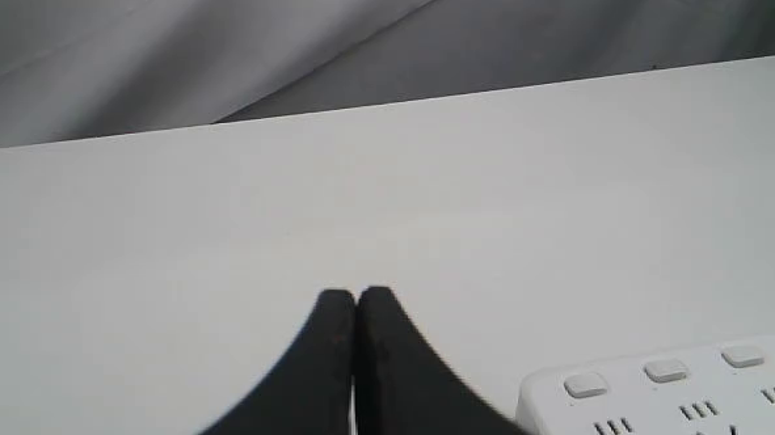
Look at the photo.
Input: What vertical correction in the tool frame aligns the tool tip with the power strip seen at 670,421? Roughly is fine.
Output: About 12 cm down.
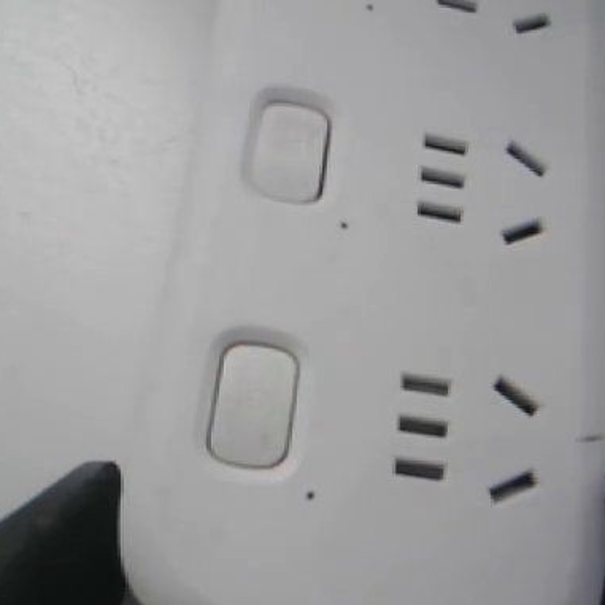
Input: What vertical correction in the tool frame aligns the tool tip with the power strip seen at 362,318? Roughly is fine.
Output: About 3 cm up.
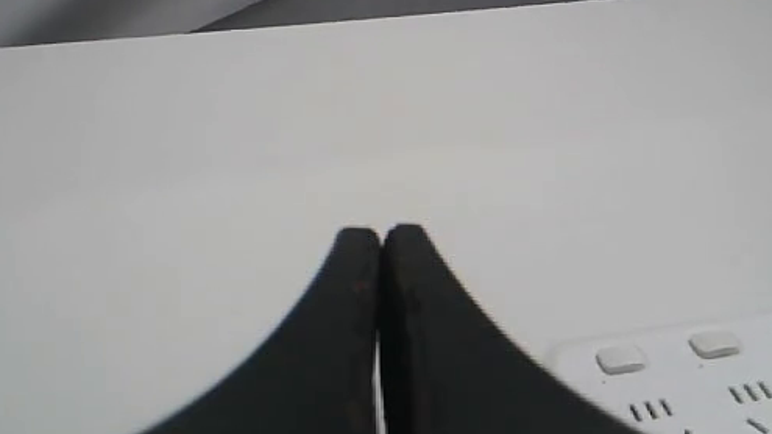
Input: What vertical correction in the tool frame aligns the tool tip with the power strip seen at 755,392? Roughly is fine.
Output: About 13 cm down.
